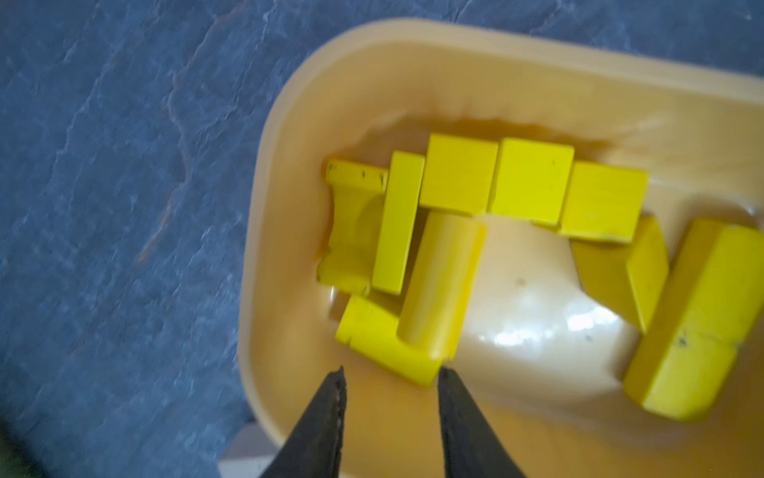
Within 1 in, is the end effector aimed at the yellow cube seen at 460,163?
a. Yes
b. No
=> b. No
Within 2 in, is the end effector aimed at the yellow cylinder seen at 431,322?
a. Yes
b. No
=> a. Yes
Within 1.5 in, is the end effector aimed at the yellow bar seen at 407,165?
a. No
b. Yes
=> a. No
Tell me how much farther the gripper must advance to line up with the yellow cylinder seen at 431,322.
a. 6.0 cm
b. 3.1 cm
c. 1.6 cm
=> b. 3.1 cm
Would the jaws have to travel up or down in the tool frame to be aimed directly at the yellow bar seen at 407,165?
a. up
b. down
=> a. up
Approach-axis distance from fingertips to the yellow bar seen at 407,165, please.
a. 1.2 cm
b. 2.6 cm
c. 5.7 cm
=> c. 5.7 cm
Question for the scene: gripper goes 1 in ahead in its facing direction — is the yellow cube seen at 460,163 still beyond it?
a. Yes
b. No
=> a. Yes
